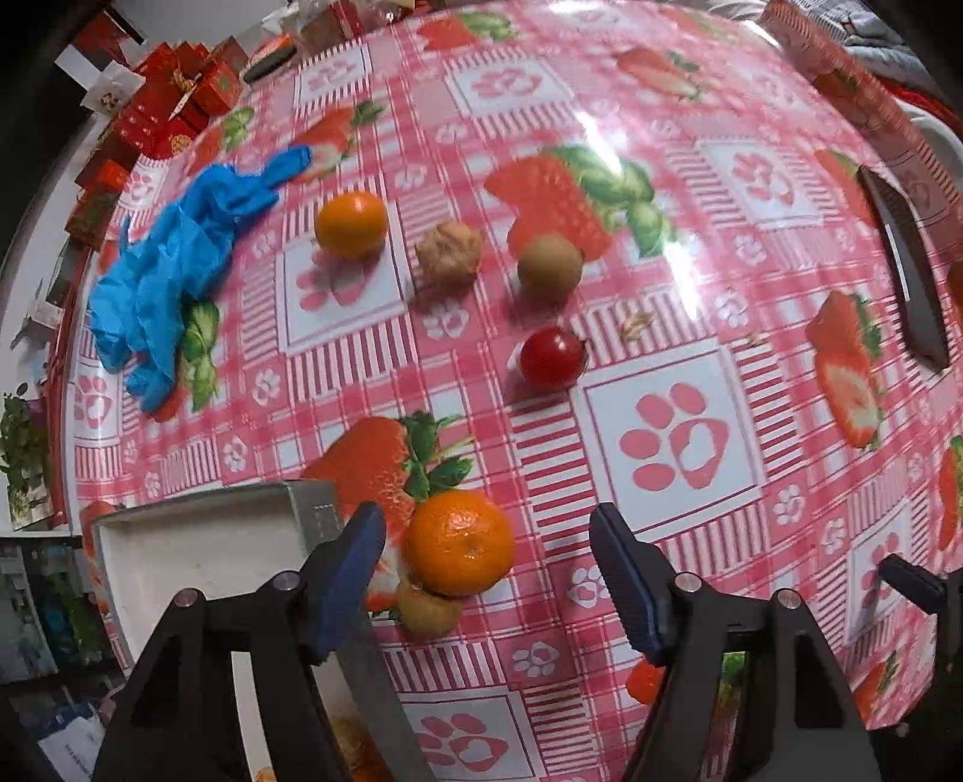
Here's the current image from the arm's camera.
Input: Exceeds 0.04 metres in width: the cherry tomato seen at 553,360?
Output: no
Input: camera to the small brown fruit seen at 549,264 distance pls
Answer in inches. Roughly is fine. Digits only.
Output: 5
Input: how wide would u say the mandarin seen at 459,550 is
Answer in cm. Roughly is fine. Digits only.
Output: 4
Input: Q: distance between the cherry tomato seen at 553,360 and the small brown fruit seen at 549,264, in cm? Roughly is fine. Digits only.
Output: 4
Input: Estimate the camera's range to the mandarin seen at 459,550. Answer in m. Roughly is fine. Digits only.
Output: 0.11
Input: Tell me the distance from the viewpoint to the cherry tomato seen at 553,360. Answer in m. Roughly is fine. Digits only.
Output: 0.13
